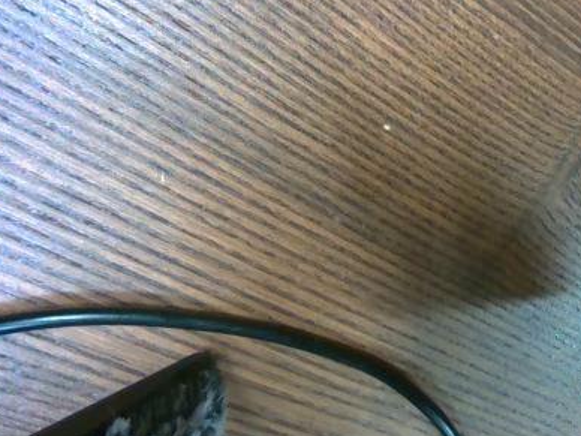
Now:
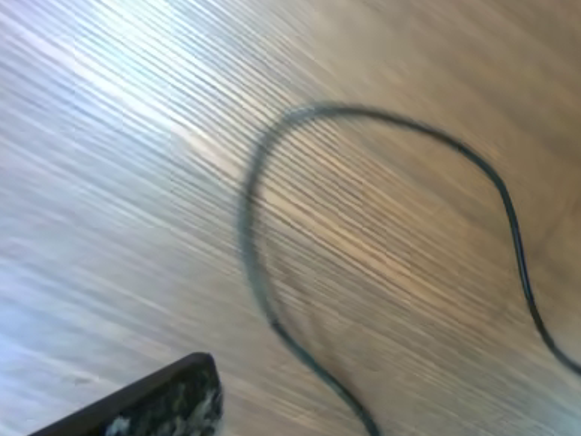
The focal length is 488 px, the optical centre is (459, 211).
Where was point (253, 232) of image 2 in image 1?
out of view
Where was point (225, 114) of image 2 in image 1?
out of view
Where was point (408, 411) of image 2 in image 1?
out of view
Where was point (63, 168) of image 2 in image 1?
out of view
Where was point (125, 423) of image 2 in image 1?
on the gripper
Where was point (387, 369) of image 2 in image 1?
out of view
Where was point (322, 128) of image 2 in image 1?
out of view
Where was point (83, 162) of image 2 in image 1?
out of view
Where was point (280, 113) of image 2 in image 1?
out of view
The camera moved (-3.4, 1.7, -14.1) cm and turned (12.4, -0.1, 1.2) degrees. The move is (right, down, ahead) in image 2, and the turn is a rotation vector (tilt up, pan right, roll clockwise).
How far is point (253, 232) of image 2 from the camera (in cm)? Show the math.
In image 1: out of view, so can't triangulate
Depth by eye ≈ 20.9 cm
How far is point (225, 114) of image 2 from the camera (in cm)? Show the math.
In image 1: out of view, so can't triangulate
Depth by eye ≈ 20.4 cm
